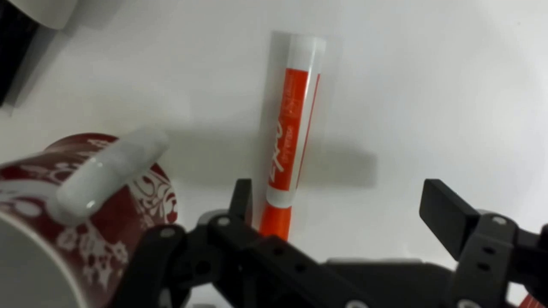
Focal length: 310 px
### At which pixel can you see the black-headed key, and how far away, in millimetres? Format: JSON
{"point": null, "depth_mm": null}

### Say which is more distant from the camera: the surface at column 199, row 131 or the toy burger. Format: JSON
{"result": null}

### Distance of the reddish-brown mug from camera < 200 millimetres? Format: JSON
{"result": true}

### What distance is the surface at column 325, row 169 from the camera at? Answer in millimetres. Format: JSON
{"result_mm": 188}

